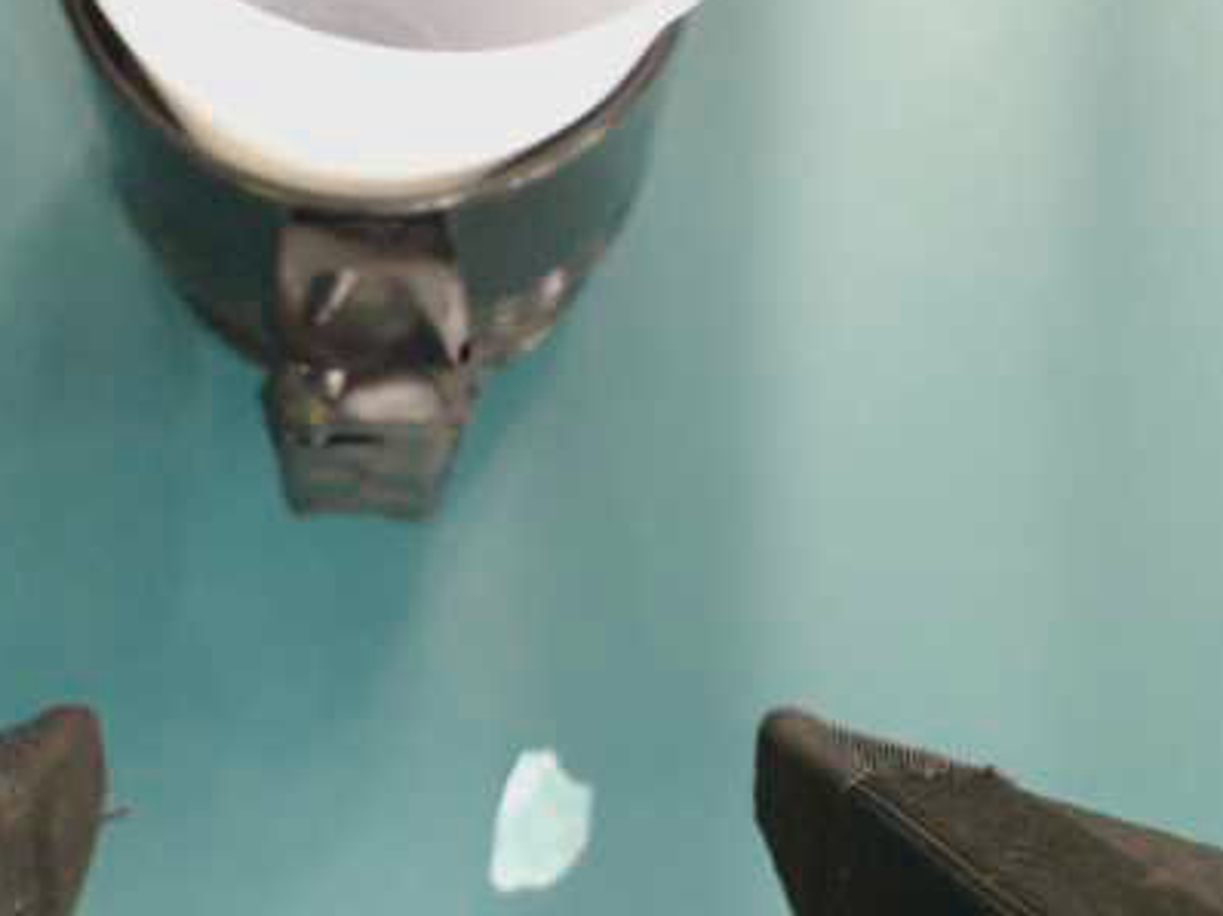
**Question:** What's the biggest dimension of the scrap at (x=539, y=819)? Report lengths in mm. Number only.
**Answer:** 19

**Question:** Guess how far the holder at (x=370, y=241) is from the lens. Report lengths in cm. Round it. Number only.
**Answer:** 21

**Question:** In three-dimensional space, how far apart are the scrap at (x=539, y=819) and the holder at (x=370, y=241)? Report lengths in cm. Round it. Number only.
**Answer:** 8

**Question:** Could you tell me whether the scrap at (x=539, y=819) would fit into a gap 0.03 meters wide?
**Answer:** yes

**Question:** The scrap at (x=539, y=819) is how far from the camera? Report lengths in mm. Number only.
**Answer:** 259

